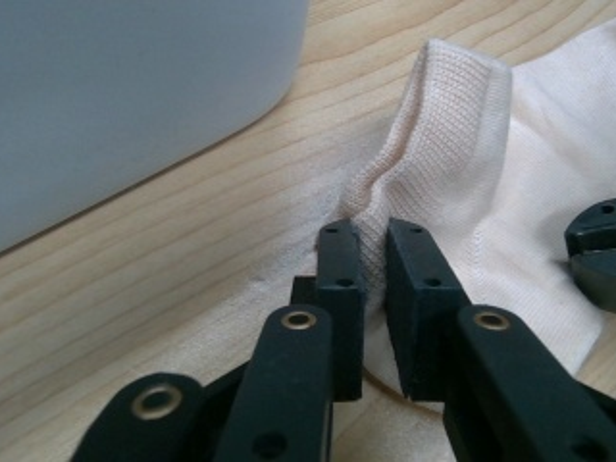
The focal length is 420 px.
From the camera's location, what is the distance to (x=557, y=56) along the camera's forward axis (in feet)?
0.510

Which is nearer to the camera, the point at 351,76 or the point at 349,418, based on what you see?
the point at 349,418

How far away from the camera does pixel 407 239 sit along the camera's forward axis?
84mm

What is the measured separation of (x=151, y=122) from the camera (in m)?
0.101

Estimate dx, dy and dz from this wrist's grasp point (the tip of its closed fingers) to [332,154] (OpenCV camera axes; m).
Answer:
(-0.008, -0.032, 0.020)

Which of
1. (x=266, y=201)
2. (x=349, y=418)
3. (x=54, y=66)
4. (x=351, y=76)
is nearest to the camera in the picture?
(x=54, y=66)

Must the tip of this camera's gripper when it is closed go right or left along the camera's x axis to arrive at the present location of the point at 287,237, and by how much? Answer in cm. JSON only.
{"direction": "left", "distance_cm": 2.1}

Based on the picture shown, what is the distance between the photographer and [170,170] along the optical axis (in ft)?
0.405

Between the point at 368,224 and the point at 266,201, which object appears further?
the point at 266,201

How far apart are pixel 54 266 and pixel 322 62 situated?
10.8 centimetres

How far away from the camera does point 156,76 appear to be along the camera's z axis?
3.57 inches

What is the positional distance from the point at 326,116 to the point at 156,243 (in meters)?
0.068

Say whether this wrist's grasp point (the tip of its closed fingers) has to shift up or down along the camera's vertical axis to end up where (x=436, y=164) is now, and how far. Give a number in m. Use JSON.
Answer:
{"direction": "up", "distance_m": 0.022}

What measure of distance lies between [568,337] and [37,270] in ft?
0.425

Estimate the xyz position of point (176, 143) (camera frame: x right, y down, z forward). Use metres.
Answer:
(-0.035, -0.023, 0.113)

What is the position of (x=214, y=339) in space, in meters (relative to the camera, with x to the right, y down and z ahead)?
(-0.023, 0.026, 0.103)

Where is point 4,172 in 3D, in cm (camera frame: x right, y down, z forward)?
(-6.0, -1.2, 8.6)

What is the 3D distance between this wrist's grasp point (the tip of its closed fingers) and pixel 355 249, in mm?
30

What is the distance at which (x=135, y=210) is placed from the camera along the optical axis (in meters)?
0.117

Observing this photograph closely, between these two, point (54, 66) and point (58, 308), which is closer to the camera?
point (54, 66)

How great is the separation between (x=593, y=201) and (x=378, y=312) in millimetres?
74

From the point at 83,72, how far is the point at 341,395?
76 mm

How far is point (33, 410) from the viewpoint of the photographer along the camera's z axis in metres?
0.092

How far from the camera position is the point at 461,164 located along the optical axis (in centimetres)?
9.0

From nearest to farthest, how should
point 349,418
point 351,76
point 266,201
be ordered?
point 349,418 < point 266,201 < point 351,76

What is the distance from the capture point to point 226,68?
0.337 feet

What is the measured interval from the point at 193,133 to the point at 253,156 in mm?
20
